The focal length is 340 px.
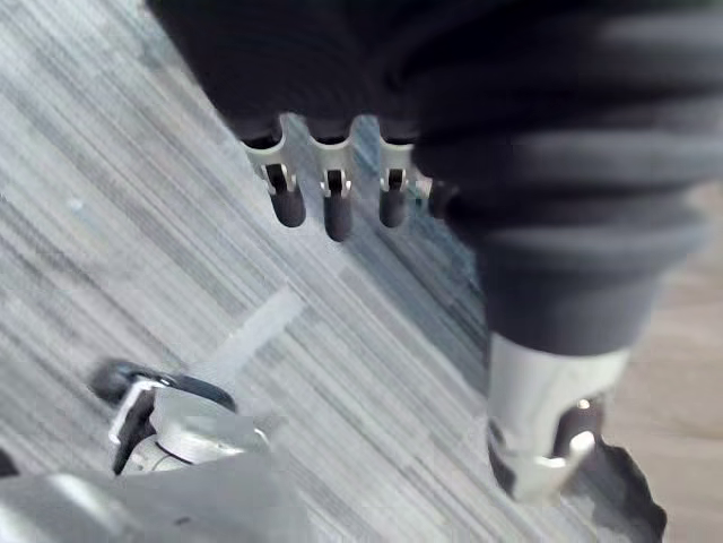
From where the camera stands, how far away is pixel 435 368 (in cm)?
70.9

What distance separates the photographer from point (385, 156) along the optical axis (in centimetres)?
14.8

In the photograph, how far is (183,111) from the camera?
0.57 metres

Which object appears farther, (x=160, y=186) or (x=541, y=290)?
(x=160, y=186)

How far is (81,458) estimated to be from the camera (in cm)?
46.1

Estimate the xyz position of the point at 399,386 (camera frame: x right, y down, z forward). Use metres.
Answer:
(0.054, 0.200, 0.670)

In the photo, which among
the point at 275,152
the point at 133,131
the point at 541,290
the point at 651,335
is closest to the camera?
the point at 541,290

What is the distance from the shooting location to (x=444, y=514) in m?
0.68

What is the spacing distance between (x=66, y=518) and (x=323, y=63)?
0.636 feet

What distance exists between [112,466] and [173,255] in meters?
0.31

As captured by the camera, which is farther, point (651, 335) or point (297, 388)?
point (297, 388)

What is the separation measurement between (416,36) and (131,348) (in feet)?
1.93

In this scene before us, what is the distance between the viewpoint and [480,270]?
0.07m

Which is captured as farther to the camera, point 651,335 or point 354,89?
point 651,335

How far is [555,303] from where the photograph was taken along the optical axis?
6.1cm

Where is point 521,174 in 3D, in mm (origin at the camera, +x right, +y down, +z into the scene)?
(24, -17, 54)

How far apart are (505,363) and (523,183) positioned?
38mm

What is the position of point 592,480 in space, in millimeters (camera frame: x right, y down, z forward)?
(553, 490, 861)

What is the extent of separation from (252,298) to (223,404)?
0.567 feet

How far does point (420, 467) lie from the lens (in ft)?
2.20

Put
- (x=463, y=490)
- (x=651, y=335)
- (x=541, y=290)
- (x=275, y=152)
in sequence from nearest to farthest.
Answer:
(x=541, y=290)
(x=275, y=152)
(x=651, y=335)
(x=463, y=490)

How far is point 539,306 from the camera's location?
0.205 feet

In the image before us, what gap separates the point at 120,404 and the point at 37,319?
15.8 centimetres
